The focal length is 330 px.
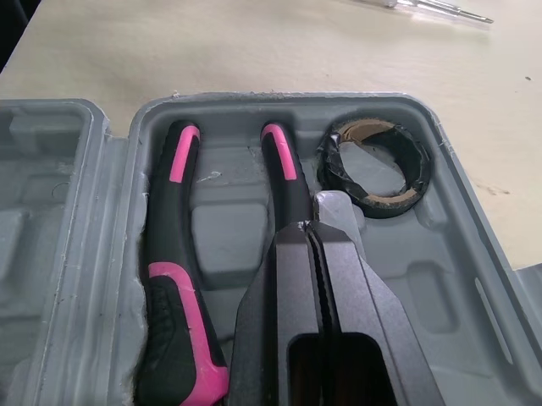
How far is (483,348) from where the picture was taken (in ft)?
0.34

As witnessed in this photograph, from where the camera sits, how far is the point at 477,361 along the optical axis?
4.01 inches

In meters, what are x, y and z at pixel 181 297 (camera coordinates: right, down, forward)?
(-0.025, 0.027, 0.094)

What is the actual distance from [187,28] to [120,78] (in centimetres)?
5.2

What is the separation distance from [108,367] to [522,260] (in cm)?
14.5

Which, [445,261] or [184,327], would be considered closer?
[184,327]

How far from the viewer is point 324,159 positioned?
0.428 feet

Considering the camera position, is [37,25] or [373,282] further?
[37,25]

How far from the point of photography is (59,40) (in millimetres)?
181

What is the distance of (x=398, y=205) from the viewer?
0.12 m

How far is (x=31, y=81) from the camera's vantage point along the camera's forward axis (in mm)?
164

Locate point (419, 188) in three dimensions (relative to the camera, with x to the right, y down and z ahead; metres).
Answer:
(0.058, -0.006, 0.128)

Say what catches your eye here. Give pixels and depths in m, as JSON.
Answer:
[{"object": "dark tape roll", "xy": [378, 170], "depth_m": 0.138}, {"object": "pliers", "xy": [174, 254], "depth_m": 0.101}]

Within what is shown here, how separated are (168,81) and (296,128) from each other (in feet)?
0.25

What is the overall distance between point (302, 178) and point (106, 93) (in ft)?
0.37

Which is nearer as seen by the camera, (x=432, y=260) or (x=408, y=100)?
(x=432, y=260)

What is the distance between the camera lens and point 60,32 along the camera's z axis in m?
0.18

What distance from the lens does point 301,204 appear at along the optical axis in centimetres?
10.9
